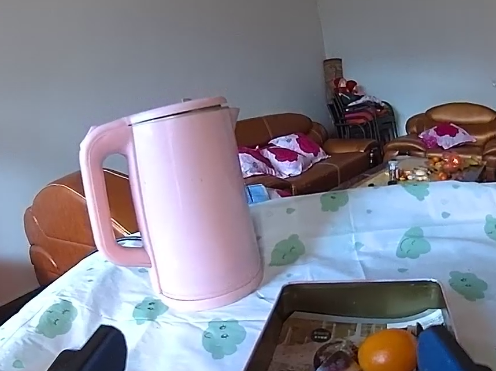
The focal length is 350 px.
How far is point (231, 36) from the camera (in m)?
3.144
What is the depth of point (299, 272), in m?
0.436
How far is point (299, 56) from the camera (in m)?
4.010
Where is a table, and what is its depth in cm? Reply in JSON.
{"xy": [396, 247], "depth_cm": 46.0}
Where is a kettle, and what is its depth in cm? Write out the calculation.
Pixel: (188, 201)
Opposite edges: (90, 223), (246, 197)
Size in the image = √((246 − 90)² + (223 − 197)²) = 158 px
Physical size ≈ 17.7 cm
Distance from the camera = focal length × physical size / size in the image = 350 × 17.7 / 158 = 39.2 cm
